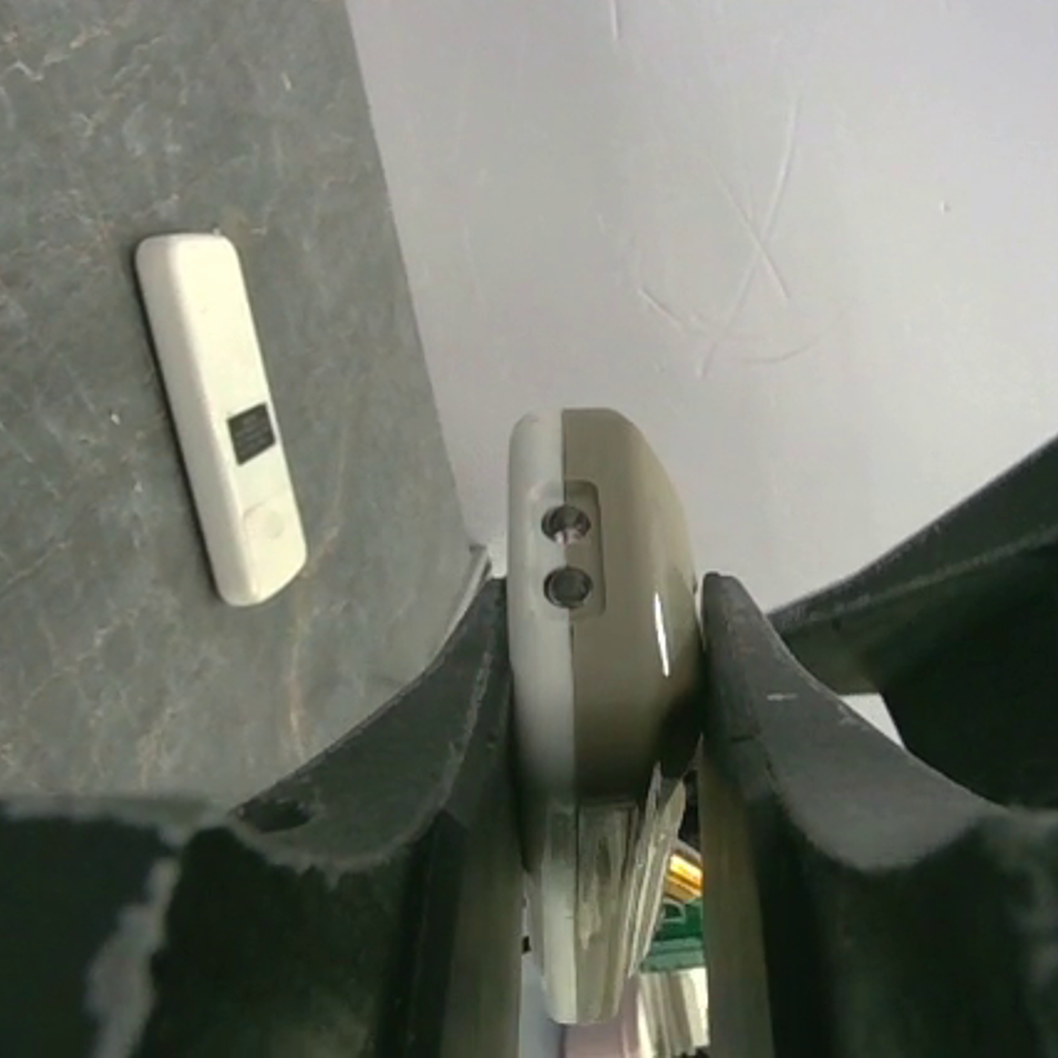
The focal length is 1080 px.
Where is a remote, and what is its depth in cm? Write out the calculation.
Position in the image: (192, 286)
Edge pixels: (180, 233), (265, 596)
Span in pixels = √((265 - 180)² + (596 - 233)²) = 373 px
Real span ≈ 13.1 cm
Depth = focal length · real span / span in pixels = 1080 · 13.1 / 373 = 37.9 cm
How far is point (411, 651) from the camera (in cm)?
59.9
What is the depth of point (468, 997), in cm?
8.2
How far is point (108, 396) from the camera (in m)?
0.336
